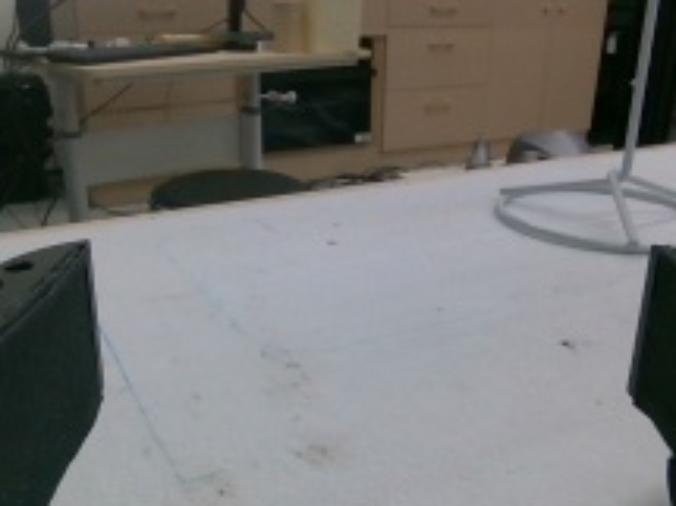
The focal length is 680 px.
Need the farther of pixel x=564, y=290 and pixel x=328, y=51 from the camera. Answer: pixel x=328, y=51
Pixel x=237, y=271 is how far from the camera? Answer in cm. Answer: 35.8
Relative to the camera, is pixel x=262, y=315 nearer than pixel x=183, y=218? Write 1 for yes and 0 for no. Answer: 1
What's the depth of pixel x=171, y=278 in this frame? Answer in cm. Answer: 34.7
How far from the camera would you say pixel x=293, y=124 is? Answer in cm. Answer: 283.9
Taking depth into account, what's the distance between pixel x=262, y=315 and pixel x=183, y=218? Answer in cm. Answer: 15.3
